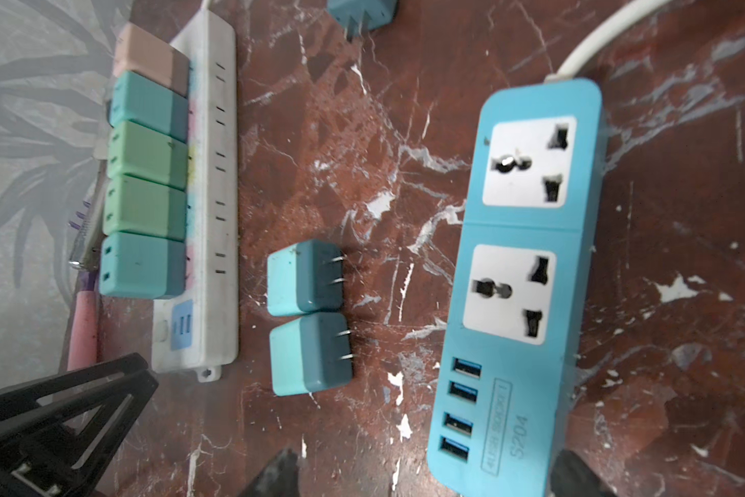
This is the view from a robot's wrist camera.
### Please give the horizontal and the vertical move that line up the jaws with the blue power strip at pixel (537,169).
Right 4.6 cm and up 5.9 cm

### how far till the fingertips are even with the white power strip at pixel (196,320)
Roughly 15.3 cm

### which way to nudge the arm for the white power strip at pixel (196,320), left or right
Left

### what's the forward distance to the blue power strip at pixel (537,169) from the fingertips along the approach axis
Roughly 7.9 cm

